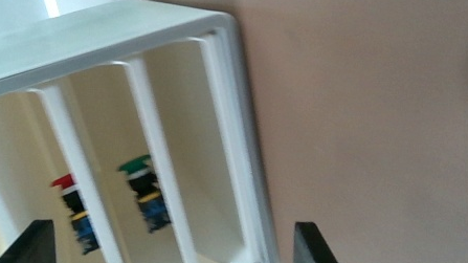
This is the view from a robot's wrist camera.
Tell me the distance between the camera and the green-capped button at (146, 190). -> Close to 0.428 m.
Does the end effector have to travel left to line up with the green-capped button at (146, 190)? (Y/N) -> Y
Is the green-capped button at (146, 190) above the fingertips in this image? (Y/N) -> Y.
